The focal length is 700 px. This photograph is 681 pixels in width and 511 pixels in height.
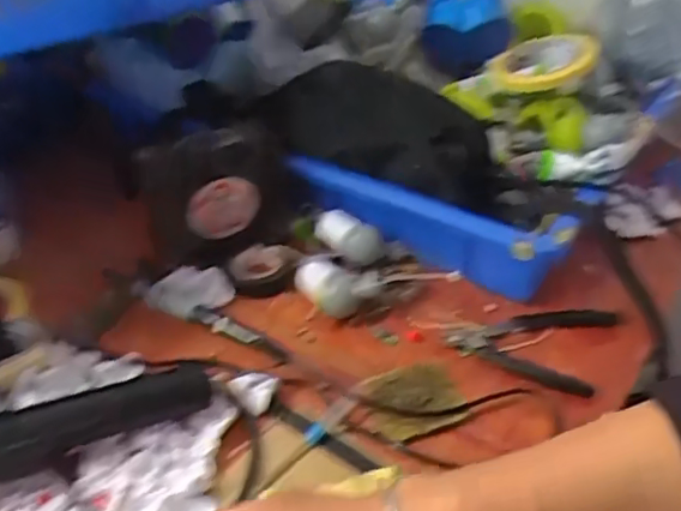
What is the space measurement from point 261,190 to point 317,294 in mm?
114

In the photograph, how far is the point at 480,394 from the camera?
51.9 centimetres

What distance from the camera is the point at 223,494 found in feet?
1.50

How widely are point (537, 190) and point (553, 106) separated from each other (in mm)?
147

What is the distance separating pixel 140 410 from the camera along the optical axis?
476 mm

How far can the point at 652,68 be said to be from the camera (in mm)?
766

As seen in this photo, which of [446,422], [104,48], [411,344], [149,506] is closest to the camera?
[149,506]

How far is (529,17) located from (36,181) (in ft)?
1.97

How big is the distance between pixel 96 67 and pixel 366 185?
1.119 ft

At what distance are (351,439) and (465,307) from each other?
168 millimetres

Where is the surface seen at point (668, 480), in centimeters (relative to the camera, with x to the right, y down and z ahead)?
(16.9, 11.6, 36.8)

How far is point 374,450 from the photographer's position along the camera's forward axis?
0.48 m

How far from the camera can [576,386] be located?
0.53 m

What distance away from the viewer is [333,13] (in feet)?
2.80

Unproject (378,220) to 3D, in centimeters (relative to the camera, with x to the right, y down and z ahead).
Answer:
(3.4, -3.2, 62.3)

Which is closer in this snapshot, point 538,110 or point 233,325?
point 233,325

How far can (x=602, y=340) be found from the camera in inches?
22.66

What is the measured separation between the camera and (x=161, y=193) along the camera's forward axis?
604 millimetres

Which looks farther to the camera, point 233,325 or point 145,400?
point 233,325

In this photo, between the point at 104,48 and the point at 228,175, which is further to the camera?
the point at 104,48

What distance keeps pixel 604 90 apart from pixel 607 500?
510 millimetres

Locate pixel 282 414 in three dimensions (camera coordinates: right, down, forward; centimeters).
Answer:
(-4.3, 11.8, 51.4)

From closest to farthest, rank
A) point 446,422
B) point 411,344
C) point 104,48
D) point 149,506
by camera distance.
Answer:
point 149,506
point 446,422
point 411,344
point 104,48
